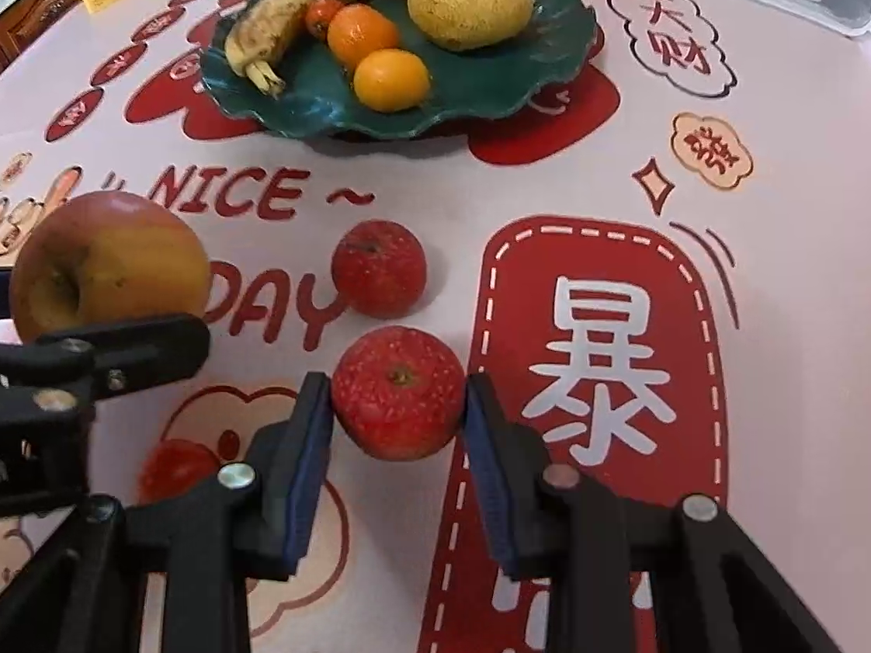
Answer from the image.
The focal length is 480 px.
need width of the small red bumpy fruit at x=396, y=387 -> Maybe 3.2 cm.
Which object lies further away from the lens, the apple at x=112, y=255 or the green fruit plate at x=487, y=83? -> the green fruit plate
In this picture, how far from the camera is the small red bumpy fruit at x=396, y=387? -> Roughly 10.7 cm.
